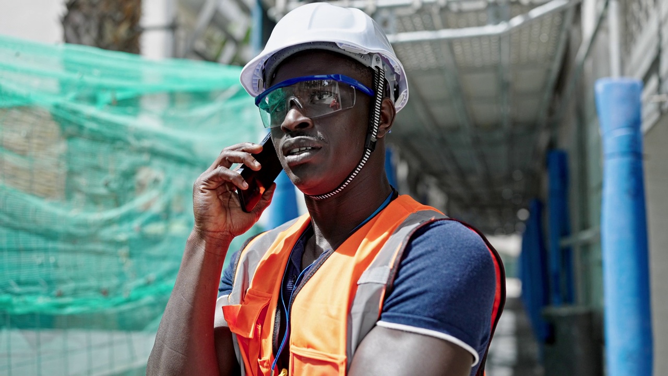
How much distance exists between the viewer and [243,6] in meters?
18.5

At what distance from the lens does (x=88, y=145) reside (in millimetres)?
3580

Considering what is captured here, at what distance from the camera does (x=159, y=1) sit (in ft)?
53.2

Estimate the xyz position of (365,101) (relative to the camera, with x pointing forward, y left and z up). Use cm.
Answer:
(173, -9, 25)

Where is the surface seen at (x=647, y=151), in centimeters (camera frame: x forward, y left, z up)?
(469, -249, 29)

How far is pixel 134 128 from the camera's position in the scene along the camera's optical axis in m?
3.89

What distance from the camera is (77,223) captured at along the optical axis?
3430mm

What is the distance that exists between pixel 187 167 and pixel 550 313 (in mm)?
4741

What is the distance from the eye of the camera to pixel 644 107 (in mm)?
4438

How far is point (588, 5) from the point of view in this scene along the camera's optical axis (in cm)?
620

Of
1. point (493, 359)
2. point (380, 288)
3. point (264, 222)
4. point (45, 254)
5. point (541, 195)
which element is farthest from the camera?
point (541, 195)

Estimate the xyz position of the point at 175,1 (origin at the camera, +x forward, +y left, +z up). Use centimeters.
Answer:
(1697, 456, 536)

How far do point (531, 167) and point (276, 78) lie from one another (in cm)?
1261

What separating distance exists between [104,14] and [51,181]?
3.88m

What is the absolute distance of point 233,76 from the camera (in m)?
4.62

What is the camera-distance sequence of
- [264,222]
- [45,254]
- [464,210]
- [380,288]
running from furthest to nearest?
[464,210], [264,222], [45,254], [380,288]

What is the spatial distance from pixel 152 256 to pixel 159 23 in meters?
13.8

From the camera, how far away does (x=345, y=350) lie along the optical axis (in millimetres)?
1371

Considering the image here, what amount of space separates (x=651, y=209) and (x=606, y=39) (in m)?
1.72

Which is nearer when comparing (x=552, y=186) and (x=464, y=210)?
(x=552, y=186)

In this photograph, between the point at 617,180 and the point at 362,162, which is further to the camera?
the point at 617,180

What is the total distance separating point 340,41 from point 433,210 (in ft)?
1.73

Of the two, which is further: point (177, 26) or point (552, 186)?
point (177, 26)
